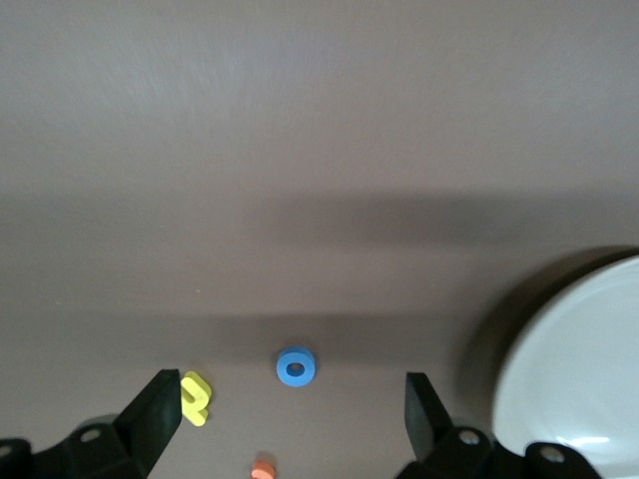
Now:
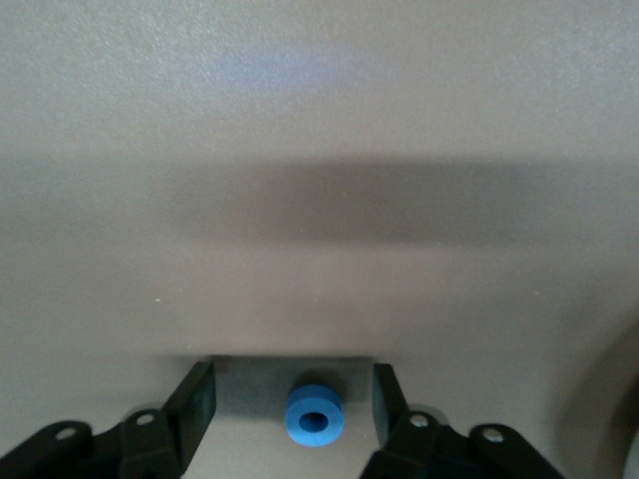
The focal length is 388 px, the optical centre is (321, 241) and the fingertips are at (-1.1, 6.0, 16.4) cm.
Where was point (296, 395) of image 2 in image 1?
[285, 351]
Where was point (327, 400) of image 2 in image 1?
[305, 355]
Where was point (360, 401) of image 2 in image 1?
[328, 357]
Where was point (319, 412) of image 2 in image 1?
[299, 363]
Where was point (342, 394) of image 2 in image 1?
[315, 351]
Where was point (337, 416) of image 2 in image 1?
[311, 366]
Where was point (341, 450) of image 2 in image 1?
[314, 391]
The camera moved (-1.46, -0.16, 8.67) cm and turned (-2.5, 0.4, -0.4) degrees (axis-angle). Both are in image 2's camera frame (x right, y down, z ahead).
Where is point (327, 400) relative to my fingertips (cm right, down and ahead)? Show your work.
Same point in image 1: (305, 355)
Lens distortion: small
Corrected for the turn = (305, 355) rotated by (2.5, -0.4, 0.4) degrees = (302, 337)
Shift in y = 337 − 400 = -63 px
Pixels from centre = 337 − 241 = 96 px
Depth = (focal length × move down − pixels from centre × move ahead) / shift = (388 × (-0.16) − 96 × 8.67) / (-63) = (-62.08 − 832.32) / (-63) = -894.4 / (-63) = 14.2 cm
Right of the camera = (x − centre x) × depth / focal length = (327 − 321) × 14.2 / 388 = 0.2 cm
Down from the camera = (y − centre y) × depth / focal length = (400 − 241) × 14.2 / 388 = 5.8 cm
From the fingertips = (right, down, depth) − fingertips = (0.2, 5.8, 14.2) − (-1.1, 6.0, 16.4) = (1.3, -0.2, -2.2) cm
Between the fingers? yes
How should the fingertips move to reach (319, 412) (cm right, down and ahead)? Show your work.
Same point in image 1: (299, 363)
Lens distortion: small
Corrected for the turn = (299, 363) rotated by (2.5, -0.4, 0.4) degrees = (296, 345)
Shift in y = 345 − 412 = -67 px
Pixels from centre = 345 − 241 = 104 px
Depth = (focal length × move down − pixels from centre × move ahead) / shift = (388 × (-0.16) − 104 × 8.67) / (-67) = (-62.08 − 901.68) / (-67) = -963.76 / (-67) = 14.4 cm
Right of the camera = (x − centre x) × depth / focal length = (319 − 321) × 14.4 / 388 = -0.1 cm
Down from the camera = (y − centre y) × depth / focal length = (412 − 241) × 14.4 / 388 = 6.3 cm
From the fingertips = (right, down, depth) − fingertips = (-0.1, 6.3, 14.4) − (-1.1, 6.0, 16.4) = (1.0, 0.3, -2.0) cm
Between the fingers? yes
